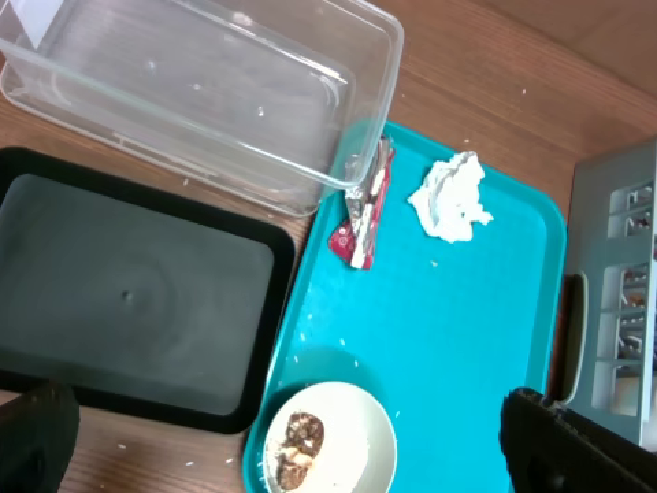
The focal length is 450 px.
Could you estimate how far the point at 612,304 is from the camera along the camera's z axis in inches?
19.61

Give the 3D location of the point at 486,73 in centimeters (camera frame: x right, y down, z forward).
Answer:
(20.3, -22.3, 59.0)

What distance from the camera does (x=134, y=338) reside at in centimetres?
38.0

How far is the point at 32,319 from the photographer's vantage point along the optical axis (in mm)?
354

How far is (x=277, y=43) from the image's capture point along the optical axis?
0.483 metres

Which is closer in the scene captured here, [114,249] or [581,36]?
[114,249]

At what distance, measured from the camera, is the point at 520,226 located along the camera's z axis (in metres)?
0.554

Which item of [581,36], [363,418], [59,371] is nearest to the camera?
[59,371]

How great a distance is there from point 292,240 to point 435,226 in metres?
0.165

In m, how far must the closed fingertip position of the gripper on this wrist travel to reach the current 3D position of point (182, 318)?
0.329

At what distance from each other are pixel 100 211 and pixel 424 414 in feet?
1.228

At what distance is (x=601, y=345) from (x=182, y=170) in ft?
1.541

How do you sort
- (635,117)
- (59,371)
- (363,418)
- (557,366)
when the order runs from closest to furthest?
(59,371), (363,418), (557,366), (635,117)

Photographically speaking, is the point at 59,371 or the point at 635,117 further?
the point at 635,117

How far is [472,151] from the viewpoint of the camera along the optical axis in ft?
1.657

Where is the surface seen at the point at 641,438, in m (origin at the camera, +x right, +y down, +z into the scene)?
(0.286, 0.177, 0.429)

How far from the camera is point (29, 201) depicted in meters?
0.369

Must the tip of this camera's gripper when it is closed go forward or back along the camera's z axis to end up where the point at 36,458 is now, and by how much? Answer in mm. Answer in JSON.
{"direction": "back", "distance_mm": 18}

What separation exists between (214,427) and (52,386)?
0.335 metres

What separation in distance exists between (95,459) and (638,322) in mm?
525

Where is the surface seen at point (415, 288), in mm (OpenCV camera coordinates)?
(92, 45, 487)

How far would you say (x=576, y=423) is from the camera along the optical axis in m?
0.078

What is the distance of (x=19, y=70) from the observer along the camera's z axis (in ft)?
1.142

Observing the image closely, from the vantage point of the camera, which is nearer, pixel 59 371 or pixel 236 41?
pixel 59 371

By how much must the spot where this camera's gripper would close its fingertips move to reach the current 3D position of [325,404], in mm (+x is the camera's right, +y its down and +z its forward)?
(5, 111, 314)

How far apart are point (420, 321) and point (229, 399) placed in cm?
21.4

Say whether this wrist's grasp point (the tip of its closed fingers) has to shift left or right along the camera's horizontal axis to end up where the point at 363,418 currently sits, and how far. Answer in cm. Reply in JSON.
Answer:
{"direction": "right", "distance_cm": 4.1}
